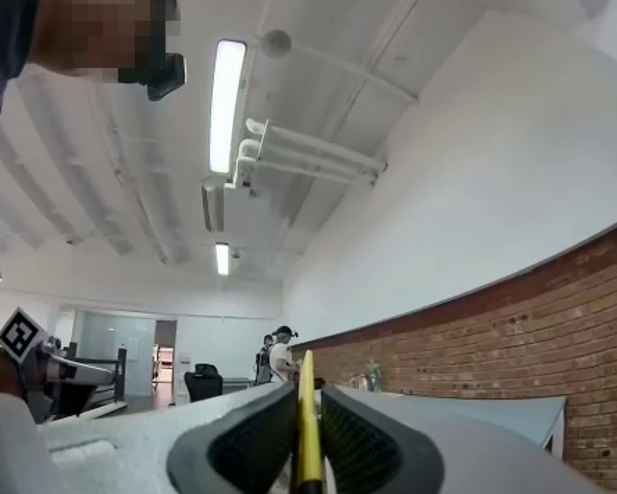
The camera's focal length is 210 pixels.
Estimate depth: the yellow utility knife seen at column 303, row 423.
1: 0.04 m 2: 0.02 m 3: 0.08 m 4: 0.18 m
3
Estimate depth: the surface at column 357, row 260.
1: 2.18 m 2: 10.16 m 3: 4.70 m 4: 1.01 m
1
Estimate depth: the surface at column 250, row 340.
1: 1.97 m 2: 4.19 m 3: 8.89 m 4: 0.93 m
2
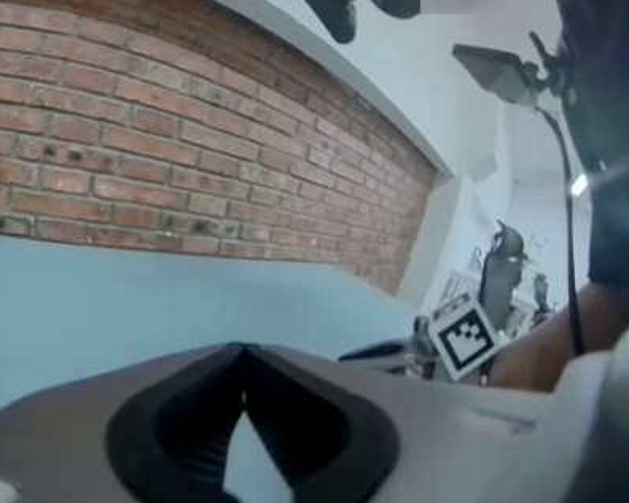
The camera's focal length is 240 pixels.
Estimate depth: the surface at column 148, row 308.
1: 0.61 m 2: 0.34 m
2
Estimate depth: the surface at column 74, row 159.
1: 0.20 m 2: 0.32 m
2
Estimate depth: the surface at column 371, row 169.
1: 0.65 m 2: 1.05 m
2
